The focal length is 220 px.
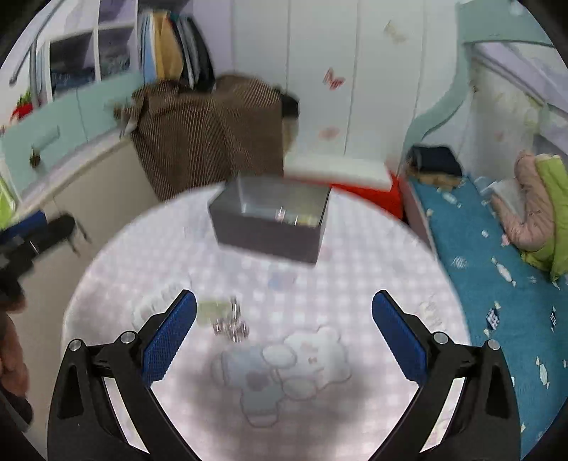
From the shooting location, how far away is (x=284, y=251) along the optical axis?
270 millimetres

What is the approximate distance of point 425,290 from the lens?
0.23 meters

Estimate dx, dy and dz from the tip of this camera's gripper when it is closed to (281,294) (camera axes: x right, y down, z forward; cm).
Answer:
(-0.3, 3.6, 11.7)

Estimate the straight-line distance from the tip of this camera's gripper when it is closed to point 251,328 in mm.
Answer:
113

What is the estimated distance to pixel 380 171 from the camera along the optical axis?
116.5cm

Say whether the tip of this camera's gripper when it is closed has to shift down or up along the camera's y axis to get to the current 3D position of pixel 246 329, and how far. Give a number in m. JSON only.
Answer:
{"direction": "down", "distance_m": 0.067}

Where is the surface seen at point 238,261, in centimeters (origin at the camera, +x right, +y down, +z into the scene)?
(-5.9, 4.0, 28.3)

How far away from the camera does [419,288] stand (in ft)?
0.79

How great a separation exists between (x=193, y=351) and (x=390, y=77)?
1429mm

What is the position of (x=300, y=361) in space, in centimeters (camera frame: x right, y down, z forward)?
(1.7, 12.7, 18.5)

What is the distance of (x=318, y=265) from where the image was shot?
0.908ft

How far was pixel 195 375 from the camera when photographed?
6.65 inches

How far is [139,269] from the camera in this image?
0.27 m

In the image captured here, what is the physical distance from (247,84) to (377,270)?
0.88 m

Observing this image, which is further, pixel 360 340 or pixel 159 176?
pixel 159 176

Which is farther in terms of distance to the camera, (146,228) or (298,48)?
(298,48)

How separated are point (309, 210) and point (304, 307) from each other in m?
0.15

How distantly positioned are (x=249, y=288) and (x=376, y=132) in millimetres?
1296

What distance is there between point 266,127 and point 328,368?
2.925 feet

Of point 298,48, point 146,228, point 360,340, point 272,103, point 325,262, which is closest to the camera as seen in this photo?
point 360,340

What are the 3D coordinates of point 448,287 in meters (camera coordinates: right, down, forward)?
(0.228, 0.078, 0.233)

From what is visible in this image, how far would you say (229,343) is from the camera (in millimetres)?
199

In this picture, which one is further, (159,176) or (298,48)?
(298,48)

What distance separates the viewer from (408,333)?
70 mm

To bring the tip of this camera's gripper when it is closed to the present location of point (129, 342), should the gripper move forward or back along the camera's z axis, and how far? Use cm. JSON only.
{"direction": "back", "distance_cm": 7.1}

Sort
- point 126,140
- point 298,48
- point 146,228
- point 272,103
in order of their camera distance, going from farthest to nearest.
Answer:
point 298,48 > point 272,103 > point 126,140 > point 146,228
